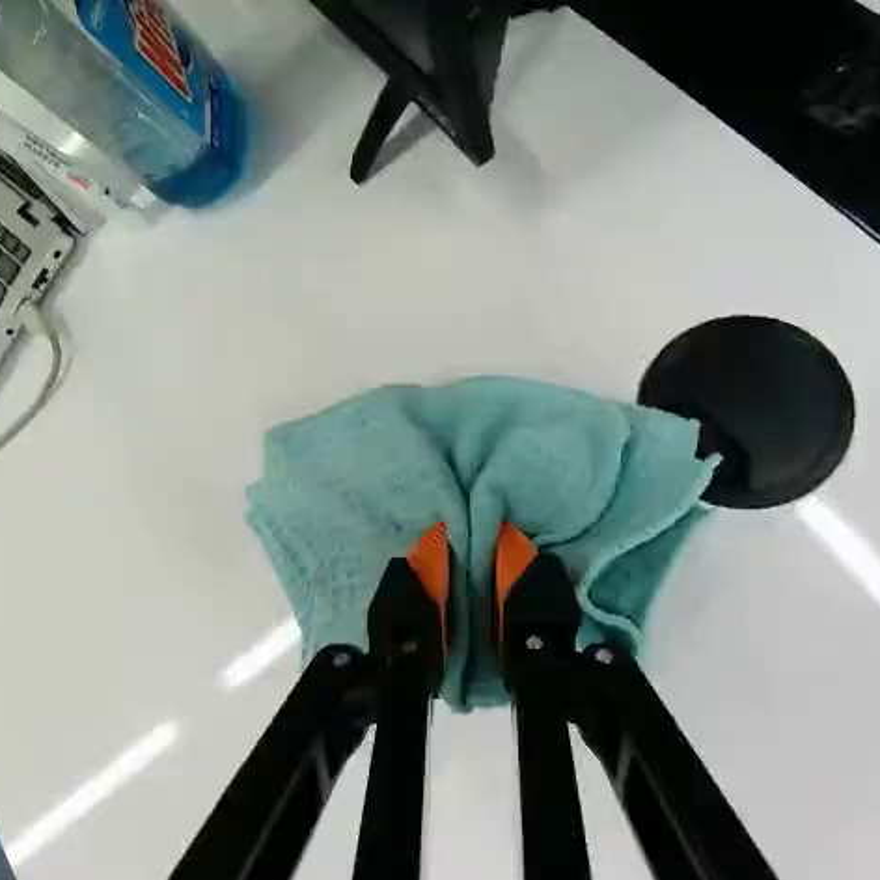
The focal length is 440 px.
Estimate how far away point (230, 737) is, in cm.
23.3
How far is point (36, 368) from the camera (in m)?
0.298
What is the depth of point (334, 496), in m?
0.205
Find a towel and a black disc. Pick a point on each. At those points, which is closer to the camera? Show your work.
Towel: pixel (603, 480), depth ≈ 16.7 cm
Black disc: pixel (769, 392), depth ≈ 19.8 cm
Comparison: 16.7 < 19.8
Closer: towel
